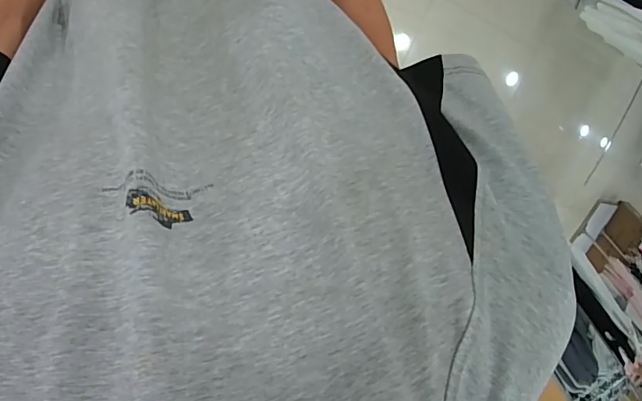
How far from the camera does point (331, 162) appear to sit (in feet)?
0.75

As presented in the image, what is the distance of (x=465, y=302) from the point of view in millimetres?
211

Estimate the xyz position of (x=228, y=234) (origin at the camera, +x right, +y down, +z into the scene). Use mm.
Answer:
(-39, 14, 200)

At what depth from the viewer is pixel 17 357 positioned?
15.5 centimetres

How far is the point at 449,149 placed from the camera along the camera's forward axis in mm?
264

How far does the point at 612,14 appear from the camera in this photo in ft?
5.34

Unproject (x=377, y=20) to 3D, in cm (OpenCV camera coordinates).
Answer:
(5.8, -16.0, 42.0)

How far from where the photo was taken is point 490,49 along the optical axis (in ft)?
6.56

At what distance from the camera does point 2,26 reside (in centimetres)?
25.6

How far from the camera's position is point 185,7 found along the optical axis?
0.29 metres

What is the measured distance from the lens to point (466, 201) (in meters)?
0.25
